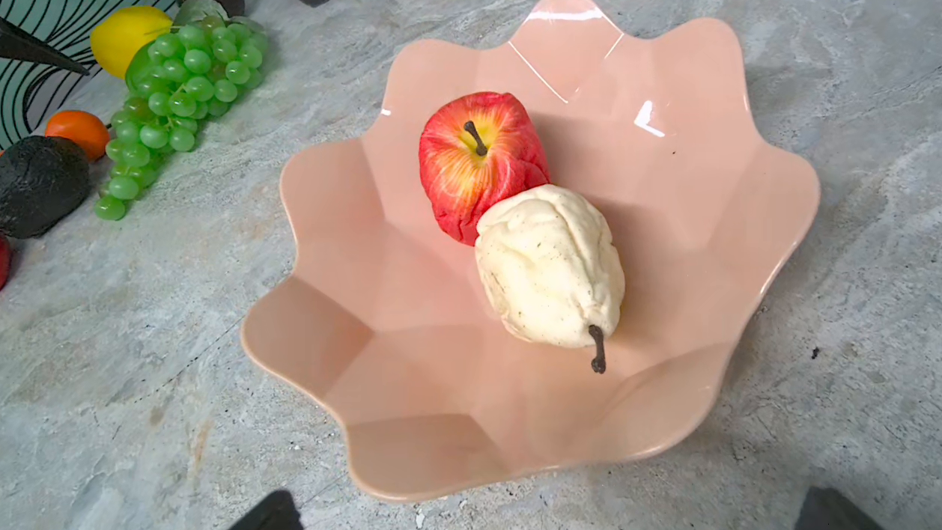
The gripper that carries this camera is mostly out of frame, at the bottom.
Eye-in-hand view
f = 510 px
Q: How far does the hand have to reach forward to get level with the red apple at <479, 147>? In mm, please.
A: Approximately 167 millimetres
Q: Should the TCP slide left or right to align with the red apple at <479, 147>?
A: Left
Q: As viewed from the wrist camera, by how much is the red apple at <479, 147> above or below the gripper's line? In mm, please.
A: Up 13 millimetres
Q: Work out how far the gripper fingertips are from the pink fruit bowl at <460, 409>. In mm, please.
A: Approximately 126 millimetres
